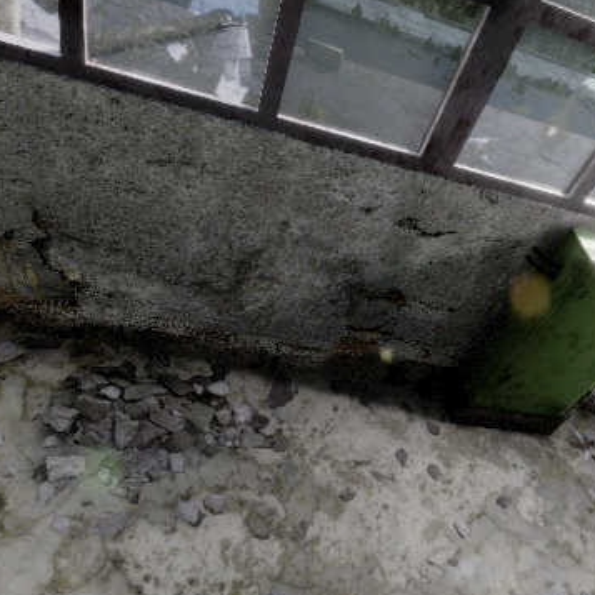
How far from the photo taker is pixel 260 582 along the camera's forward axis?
4.18 m

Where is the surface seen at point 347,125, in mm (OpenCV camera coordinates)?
(1049, -3367, 11456)

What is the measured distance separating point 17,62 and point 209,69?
8.19 metres

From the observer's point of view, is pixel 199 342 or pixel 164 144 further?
pixel 199 342

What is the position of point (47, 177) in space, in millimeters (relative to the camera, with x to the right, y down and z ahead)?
(-1902, -873, 4392)

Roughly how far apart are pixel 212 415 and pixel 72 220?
2.15 metres

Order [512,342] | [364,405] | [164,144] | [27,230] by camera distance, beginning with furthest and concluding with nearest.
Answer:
1. [364,405]
2. [512,342]
3. [27,230]
4. [164,144]

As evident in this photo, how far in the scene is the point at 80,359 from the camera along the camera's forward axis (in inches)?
213

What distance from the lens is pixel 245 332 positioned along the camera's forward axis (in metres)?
5.61

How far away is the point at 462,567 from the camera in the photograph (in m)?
4.73

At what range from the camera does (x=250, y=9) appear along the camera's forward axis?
49.0 feet

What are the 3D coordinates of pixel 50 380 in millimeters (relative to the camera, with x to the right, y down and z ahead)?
(-2331, 825, 5127)

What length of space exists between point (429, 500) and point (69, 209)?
429 cm

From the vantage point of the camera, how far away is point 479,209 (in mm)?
4741

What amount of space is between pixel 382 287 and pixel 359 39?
41.6ft

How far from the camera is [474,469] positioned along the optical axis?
5.67 m

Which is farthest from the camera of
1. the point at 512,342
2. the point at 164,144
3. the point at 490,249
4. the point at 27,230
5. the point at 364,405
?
the point at 364,405

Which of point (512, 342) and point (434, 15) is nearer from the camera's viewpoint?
point (512, 342)

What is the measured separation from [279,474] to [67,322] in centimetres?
256

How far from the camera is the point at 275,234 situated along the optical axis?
482cm

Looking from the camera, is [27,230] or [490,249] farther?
[490,249]

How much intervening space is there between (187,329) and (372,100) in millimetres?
9262

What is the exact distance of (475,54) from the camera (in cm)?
396
